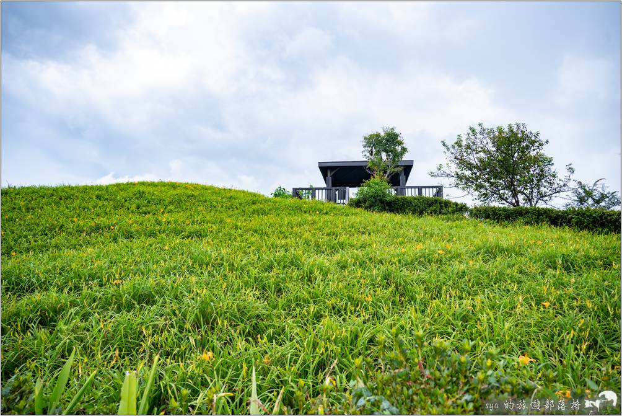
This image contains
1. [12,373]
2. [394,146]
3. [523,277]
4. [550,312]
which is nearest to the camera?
[12,373]

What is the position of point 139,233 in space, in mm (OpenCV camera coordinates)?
(-3173, 471, 5098)

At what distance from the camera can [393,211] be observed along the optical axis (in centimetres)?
1023

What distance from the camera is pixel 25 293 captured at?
2662 millimetres

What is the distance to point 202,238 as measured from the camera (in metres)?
4.89

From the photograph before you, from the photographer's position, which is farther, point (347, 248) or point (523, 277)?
point (347, 248)

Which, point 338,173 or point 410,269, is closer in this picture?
point 410,269

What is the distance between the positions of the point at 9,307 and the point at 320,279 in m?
2.64

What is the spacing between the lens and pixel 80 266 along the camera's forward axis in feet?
10.2

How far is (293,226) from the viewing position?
589 centimetres

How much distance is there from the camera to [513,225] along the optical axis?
24.8 feet

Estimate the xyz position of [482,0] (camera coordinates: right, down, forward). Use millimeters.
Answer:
(1797, -2163, 2877)

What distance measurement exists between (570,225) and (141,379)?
9.67 metres

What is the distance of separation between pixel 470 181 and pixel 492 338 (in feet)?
52.5

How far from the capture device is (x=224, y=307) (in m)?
2.22

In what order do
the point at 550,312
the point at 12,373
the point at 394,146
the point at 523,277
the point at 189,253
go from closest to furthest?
the point at 12,373 → the point at 550,312 → the point at 523,277 → the point at 189,253 → the point at 394,146

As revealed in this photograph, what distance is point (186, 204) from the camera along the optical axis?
771cm

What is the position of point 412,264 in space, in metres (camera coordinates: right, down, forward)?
(1.24, 0.69, 3.35)

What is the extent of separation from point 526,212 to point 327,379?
9073 millimetres

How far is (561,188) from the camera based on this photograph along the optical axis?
14.8 m

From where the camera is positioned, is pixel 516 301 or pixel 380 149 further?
pixel 380 149

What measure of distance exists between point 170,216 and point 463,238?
6.13 metres

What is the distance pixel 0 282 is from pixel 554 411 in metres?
4.37
